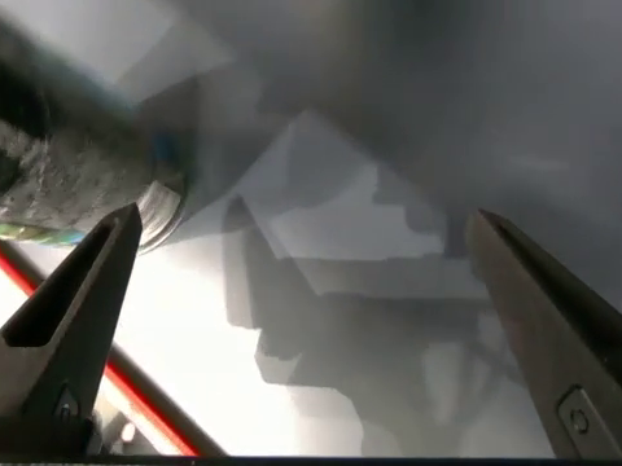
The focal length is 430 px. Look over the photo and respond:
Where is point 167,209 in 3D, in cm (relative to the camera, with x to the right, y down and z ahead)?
(-6.3, -1.0, 17.9)

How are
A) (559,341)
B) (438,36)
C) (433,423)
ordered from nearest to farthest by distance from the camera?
1. (559,341)
2. (433,423)
3. (438,36)

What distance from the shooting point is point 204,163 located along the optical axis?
20.7 cm

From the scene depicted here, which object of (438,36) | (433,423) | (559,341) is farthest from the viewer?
(438,36)

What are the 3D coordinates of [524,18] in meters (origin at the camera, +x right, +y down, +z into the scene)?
(0.104, -0.106, 0.215)

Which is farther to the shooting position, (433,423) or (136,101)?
(136,101)

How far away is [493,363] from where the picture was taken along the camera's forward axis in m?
0.19

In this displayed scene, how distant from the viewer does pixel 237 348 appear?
19.2 cm

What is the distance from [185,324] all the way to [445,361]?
11.8cm

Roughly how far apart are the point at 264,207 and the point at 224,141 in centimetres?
4.0

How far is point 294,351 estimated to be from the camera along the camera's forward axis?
191mm

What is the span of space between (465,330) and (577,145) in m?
0.10

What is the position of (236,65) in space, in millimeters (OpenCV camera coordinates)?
(-39, -87, 216)

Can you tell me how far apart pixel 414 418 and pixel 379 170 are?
113mm

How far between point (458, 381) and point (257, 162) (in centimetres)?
13.5

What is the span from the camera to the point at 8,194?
0.312ft

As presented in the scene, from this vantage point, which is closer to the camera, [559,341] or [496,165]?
[559,341]

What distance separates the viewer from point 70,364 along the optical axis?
2.99 inches

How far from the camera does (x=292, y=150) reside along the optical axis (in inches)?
8.17

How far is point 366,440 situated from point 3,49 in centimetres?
18.6

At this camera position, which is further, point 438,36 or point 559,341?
point 438,36

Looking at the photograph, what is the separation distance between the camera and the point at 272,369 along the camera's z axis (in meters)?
0.19

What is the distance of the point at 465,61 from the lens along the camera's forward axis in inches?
8.37
